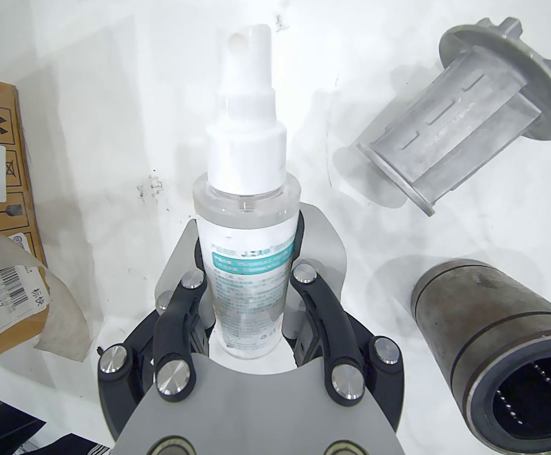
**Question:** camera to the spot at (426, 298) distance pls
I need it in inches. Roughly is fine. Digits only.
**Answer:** 5

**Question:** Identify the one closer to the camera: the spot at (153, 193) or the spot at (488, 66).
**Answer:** spot at (488, 66)

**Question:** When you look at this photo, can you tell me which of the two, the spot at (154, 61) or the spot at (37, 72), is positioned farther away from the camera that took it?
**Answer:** spot at (37, 72)

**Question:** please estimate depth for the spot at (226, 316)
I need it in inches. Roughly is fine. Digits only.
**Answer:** 4

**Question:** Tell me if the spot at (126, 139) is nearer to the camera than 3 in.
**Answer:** no

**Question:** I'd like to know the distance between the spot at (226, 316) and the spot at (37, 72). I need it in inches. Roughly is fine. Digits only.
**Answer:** 10

